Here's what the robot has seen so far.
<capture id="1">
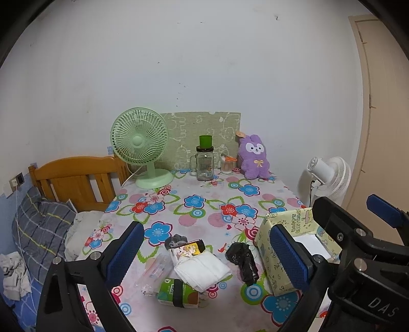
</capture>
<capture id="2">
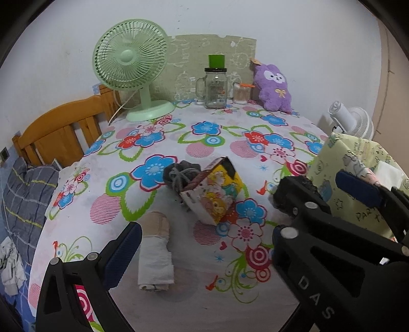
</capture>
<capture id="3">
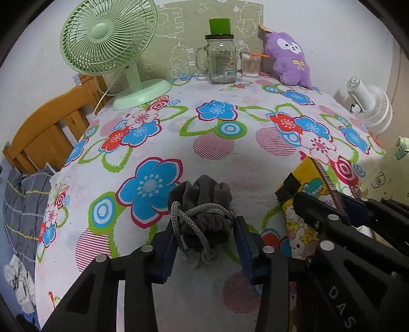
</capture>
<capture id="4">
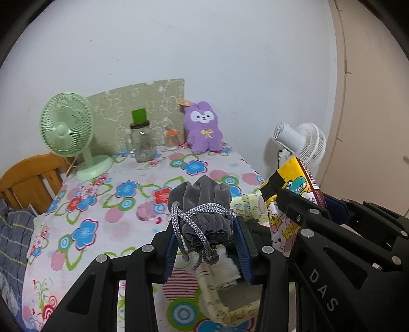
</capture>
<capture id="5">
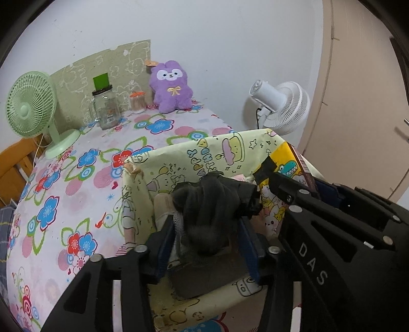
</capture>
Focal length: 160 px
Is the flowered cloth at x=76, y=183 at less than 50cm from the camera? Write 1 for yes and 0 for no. 1
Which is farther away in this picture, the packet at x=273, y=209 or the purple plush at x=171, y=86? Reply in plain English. Between the purple plush at x=171, y=86 and the packet at x=273, y=209, the one that lies farther from the camera is the purple plush.
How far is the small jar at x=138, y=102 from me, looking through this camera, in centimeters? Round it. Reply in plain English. The camera is separated from the small jar at x=138, y=102 by 48cm.
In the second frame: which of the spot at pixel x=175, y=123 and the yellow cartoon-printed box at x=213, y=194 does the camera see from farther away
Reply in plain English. Of the spot at pixel x=175, y=123 and the yellow cartoon-printed box at x=213, y=194, the one with the larger depth is the spot at pixel x=175, y=123.
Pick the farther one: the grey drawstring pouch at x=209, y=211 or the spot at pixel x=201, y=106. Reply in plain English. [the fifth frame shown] Of the grey drawstring pouch at x=209, y=211 and the spot at pixel x=201, y=106, the one sitting further away is the spot at pixel x=201, y=106.
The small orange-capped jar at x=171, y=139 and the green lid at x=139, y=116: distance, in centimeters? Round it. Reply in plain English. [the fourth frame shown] A straight line from the small orange-capped jar at x=171, y=139 to the green lid at x=139, y=116 would be 16cm long.
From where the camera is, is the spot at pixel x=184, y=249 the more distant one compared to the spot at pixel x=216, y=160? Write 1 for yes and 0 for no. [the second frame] 0
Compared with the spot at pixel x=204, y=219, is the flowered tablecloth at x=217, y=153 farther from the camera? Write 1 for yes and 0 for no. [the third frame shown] 1
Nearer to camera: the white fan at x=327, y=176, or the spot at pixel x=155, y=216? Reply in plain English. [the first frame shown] Of the white fan at x=327, y=176 and the spot at pixel x=155, y=216, nearest the camera position is the spot at pixel x=155, y=216.
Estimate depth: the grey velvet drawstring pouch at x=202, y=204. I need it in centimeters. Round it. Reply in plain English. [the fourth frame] The camera depth at the grey velvet drawstring pouch at x=202, y=204 is 11cm.
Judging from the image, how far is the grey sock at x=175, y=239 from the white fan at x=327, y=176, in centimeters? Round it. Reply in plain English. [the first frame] The grey sock at x=175, y=239 and the white fan at x=327, y=176 sit about 83cm from each other.
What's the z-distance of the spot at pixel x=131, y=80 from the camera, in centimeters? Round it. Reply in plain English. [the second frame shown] Measured from the camera, the spot at pixel x=131, y=80 is 33cm away.
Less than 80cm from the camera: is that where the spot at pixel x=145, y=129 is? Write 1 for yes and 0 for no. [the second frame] 1
